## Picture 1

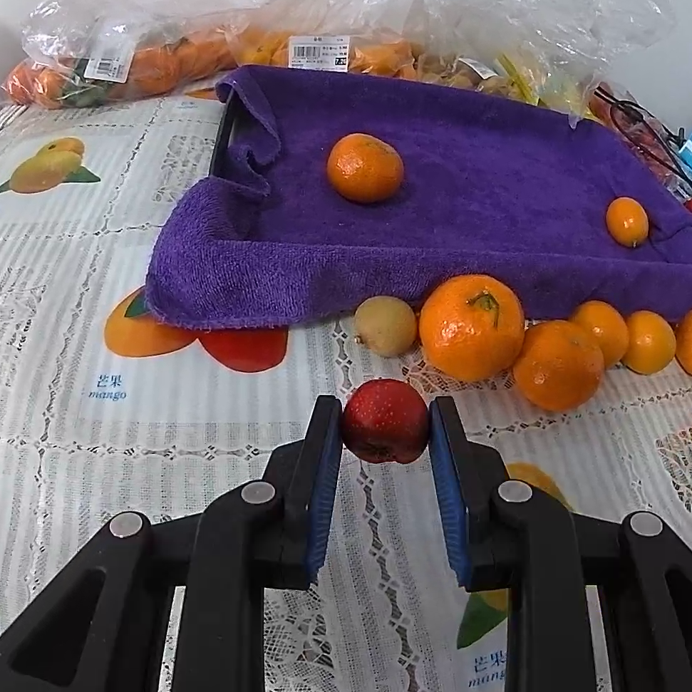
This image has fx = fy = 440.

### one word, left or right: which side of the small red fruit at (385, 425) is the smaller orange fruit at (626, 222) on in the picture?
right

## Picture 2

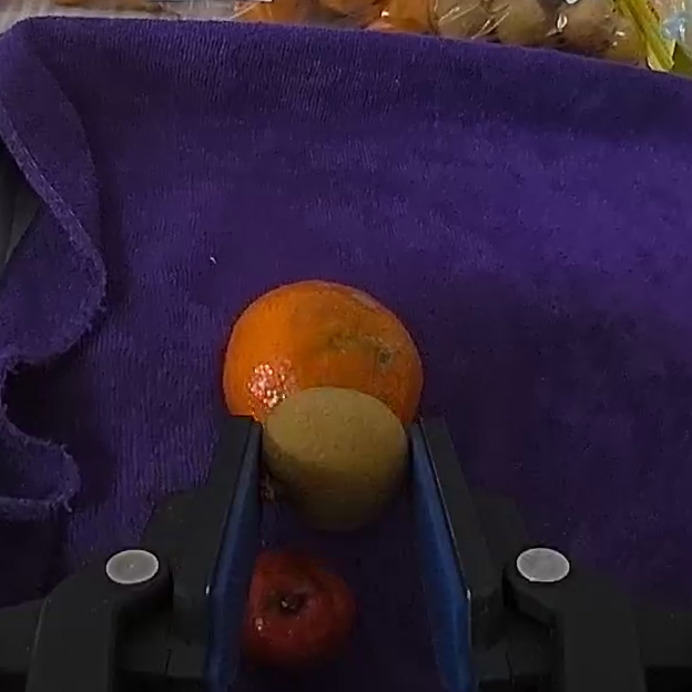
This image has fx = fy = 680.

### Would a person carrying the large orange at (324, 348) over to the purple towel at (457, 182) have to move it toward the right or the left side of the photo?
right

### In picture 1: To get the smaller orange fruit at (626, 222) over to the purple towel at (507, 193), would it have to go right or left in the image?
left

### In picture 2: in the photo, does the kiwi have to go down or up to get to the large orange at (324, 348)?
up

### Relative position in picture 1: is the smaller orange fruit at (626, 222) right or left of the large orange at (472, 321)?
right

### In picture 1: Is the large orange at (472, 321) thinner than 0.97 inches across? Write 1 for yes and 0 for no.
0

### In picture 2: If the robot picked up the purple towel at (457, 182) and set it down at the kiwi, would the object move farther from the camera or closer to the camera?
closer

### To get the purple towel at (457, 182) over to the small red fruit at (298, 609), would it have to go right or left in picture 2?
left

